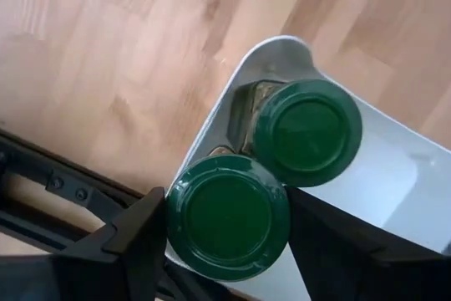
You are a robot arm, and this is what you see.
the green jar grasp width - 41 millimeters
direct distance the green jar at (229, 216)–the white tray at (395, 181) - 214 millimeters
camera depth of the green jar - 89 millimeters
